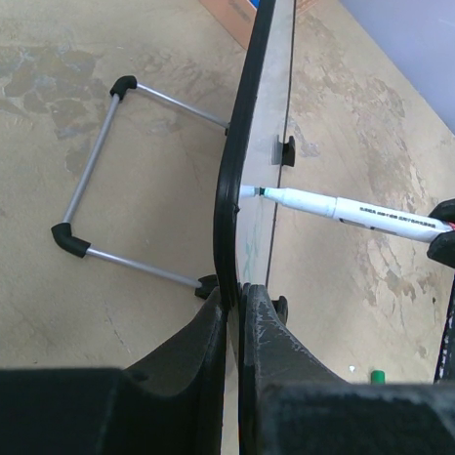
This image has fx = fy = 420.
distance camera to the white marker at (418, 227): 0.166 m
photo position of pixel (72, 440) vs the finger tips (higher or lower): Lower
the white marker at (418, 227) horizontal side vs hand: Right
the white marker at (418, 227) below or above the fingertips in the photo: Above
